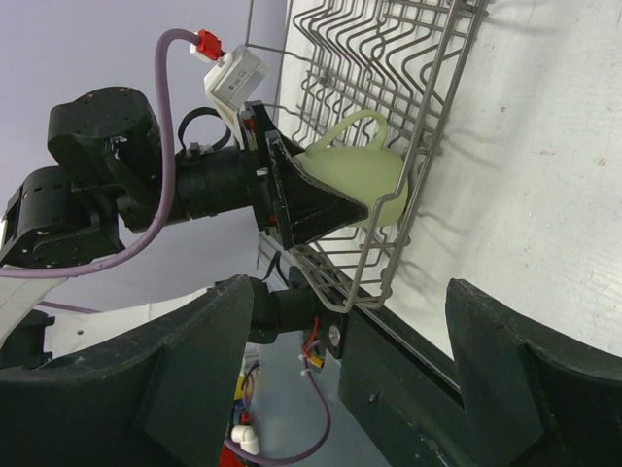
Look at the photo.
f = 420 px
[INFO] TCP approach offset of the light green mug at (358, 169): 21.3 cm
